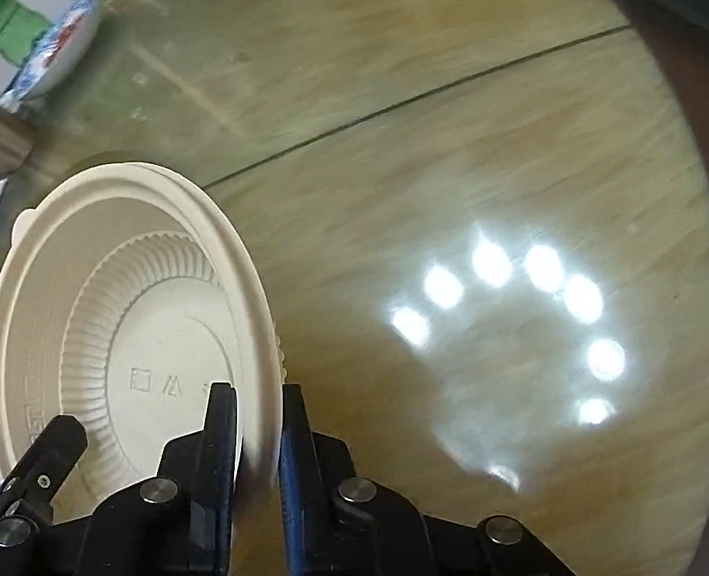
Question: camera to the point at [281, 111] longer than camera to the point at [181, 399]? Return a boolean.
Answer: True

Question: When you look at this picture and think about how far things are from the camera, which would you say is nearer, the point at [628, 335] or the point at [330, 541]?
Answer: The point at [330, 541]

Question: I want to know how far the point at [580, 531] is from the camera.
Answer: Roughly 139 millimetres

